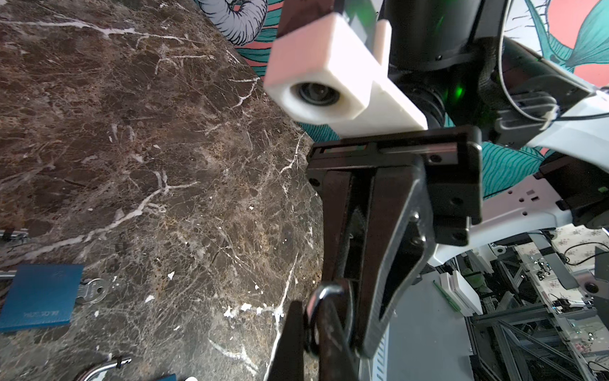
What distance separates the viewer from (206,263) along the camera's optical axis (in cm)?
31.1

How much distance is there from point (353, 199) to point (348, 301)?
4.9 cm

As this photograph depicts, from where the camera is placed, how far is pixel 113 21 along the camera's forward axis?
376mm

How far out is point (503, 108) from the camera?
0.557ft

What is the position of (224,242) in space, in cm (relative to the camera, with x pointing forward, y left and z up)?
(34.1, 11.0, -6.6)

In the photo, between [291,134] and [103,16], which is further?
[291,134]

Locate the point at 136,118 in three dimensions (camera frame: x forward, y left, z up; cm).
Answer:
(33.1, 23.1, 9.3)

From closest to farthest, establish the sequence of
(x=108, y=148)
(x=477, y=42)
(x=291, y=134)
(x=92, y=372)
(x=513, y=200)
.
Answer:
(x=477, y=42), (x=92, y=372), (x=108, y=148), (x=513, y=200), (x=291, y=134)

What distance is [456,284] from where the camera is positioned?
2.544 feet

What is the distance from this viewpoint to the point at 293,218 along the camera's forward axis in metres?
0.458

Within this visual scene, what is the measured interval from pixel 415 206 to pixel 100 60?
0.438 m

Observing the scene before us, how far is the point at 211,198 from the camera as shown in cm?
35.6

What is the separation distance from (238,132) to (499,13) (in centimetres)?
40.7

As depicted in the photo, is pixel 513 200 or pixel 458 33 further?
pixel 513 200

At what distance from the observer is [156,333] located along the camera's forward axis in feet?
0.816

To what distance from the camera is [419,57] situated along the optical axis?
0.151m

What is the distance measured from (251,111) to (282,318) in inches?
14.99

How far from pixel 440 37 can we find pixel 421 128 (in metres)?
0.060

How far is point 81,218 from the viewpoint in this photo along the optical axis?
24.6 cm

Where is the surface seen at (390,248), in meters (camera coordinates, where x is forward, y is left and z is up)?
(0.112, -0.040, -0.025)

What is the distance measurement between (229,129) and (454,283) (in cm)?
81.0

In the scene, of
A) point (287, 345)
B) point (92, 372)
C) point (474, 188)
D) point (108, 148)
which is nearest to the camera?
point (287, 345)

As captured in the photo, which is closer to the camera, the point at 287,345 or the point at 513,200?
the point at 287,345
